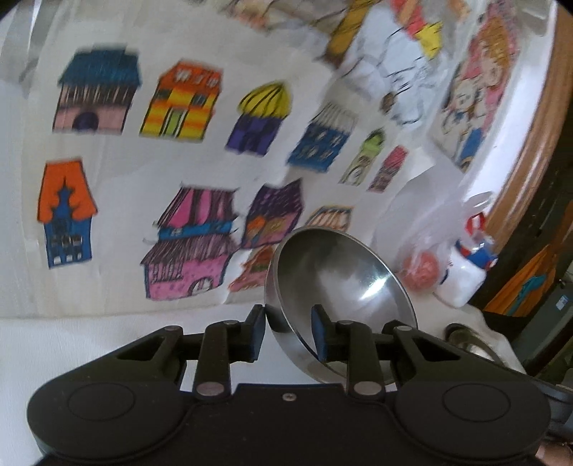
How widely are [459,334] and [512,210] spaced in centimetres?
32.7

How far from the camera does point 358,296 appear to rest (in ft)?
0.630

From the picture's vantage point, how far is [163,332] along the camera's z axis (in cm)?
9.2

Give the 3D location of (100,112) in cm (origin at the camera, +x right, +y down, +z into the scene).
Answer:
(-10.1, -7.2, 10.3)

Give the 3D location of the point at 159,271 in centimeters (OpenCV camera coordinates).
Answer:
(-10.2, 2.0, 19.5)

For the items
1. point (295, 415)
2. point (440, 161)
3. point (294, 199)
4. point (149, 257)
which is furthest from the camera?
point (440, 161)

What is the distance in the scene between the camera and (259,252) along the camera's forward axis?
0.802ft

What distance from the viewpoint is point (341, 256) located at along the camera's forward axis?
0.197m

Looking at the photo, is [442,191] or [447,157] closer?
[447,157]

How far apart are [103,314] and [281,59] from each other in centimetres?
23.3

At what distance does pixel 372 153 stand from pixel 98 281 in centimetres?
27.0

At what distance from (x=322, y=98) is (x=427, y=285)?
38.9 centimetres

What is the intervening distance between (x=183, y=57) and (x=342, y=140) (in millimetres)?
148

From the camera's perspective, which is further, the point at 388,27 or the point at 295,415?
the point at 388,27

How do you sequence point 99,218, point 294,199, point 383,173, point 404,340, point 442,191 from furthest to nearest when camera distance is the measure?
1. point 442,191
2. point 383,173
3. point 294,199
4. point 99,218
5. point 404,340

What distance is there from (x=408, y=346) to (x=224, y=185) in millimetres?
153

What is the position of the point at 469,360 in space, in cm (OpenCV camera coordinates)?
(5.4, 3.4, 6.2)

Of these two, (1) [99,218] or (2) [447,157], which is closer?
(1) [99,218]

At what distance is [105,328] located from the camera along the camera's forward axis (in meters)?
0.173

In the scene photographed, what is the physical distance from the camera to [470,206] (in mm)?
387

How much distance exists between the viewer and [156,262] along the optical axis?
0.616 ft

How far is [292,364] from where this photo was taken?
23.1 cm

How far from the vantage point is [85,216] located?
133 mm
